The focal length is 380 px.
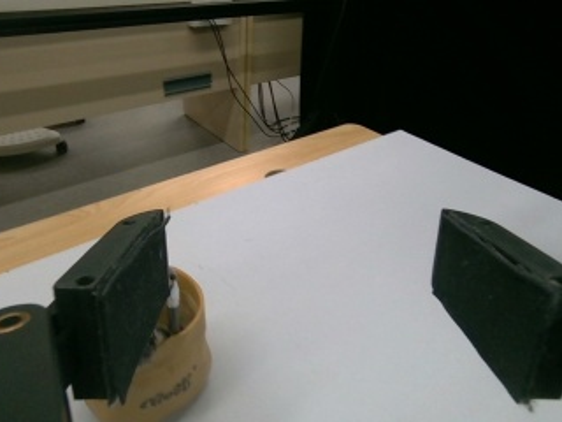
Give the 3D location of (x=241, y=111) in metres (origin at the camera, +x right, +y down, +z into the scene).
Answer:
(-0.182, -0.453, 1.735)

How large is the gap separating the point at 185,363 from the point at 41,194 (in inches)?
59.90

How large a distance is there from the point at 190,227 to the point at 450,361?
276mm

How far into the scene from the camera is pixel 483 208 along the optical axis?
490mm

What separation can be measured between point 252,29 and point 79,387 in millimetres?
1684

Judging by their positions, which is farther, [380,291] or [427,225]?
[427,225]

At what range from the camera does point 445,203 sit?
494 millimetres

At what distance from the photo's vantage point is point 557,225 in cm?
46.7

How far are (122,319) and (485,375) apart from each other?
0.314 meters

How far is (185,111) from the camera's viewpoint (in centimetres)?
215.0

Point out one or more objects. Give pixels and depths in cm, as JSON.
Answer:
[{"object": "cup", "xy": [171, 370], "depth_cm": 22.2}]

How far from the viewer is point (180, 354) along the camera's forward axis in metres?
0.222

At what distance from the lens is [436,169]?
0.565 metres

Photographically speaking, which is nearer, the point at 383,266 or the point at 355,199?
the point at 383,266

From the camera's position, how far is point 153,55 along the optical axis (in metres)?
1.363

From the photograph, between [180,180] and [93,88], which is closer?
[180,180]

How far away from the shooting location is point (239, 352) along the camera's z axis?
0.297 meters

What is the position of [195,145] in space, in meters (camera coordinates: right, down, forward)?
(-0.425, -0.328, 1.879)
